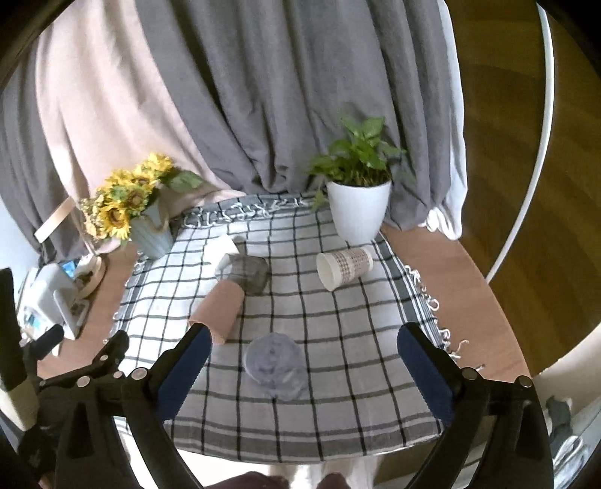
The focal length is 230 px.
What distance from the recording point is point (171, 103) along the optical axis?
45.7 centimetres

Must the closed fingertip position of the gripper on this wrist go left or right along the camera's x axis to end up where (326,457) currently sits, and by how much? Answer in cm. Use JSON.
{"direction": "right", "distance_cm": 3.1}

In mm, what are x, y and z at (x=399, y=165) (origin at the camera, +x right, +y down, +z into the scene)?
(235, -228, 500)

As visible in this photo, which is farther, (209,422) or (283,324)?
(283,324)

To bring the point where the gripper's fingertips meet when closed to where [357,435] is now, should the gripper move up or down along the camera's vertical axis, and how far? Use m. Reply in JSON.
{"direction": "down", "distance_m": 0.212}

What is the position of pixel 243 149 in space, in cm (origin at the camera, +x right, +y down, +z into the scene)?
(-15.6, -28.4, 53.8)

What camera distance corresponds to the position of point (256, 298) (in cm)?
44.9

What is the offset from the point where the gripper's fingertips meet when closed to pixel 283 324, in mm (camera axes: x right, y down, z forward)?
(-37, 80, 274)

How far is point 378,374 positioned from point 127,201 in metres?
0.60

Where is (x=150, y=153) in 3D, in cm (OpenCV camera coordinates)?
(-41.4, -28.5, 47.9)

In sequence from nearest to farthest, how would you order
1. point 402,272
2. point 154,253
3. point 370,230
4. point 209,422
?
point 209,422, point 402,272, point 370,230, point 154,253

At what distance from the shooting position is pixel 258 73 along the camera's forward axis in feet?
1.36

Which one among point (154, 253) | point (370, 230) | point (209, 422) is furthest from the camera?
point (154, 253)

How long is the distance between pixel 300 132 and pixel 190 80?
302 mm

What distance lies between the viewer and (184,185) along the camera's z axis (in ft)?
1.73

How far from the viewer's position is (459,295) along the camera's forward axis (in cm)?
39.5

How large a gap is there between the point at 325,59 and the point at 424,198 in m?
0.39

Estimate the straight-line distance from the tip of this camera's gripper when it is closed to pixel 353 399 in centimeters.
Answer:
24.8

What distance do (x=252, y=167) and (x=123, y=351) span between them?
54.4cm

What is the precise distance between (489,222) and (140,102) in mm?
878

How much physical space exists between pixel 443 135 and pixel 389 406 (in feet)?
1.68

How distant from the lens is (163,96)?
42.8 cm

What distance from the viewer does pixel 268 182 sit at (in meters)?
0.62

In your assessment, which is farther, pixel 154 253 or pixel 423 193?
pixel 154 253

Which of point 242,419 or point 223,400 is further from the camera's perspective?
point 223,400

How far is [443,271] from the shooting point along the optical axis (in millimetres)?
445

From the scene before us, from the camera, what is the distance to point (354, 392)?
300 millimetres
